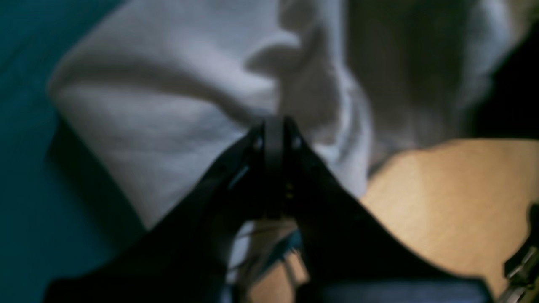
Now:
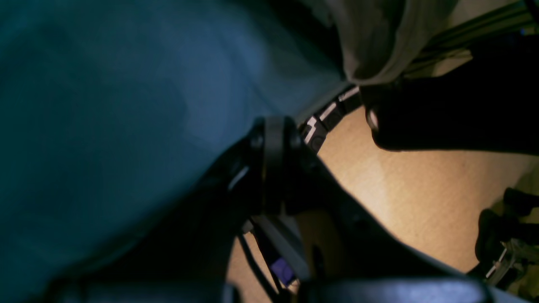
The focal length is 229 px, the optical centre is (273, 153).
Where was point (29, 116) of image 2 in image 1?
[66, 219]
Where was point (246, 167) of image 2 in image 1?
on the gripper
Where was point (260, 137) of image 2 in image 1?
on the gripper
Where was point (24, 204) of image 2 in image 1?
out of view
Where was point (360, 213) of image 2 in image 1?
on the gripper
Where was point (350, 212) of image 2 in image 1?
on the gripper
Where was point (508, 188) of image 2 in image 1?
out of view
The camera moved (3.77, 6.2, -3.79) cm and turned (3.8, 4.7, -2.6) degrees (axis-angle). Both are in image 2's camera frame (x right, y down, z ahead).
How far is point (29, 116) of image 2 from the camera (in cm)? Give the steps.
Match in image 1: (66, 219)
Lens distortion: too large to triangulate
Depth ≈ 14.7 cm
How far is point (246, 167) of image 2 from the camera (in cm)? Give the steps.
Match in image 1: it moves with the camera, so can't triangulate
Depth ≈ 8.7 cm
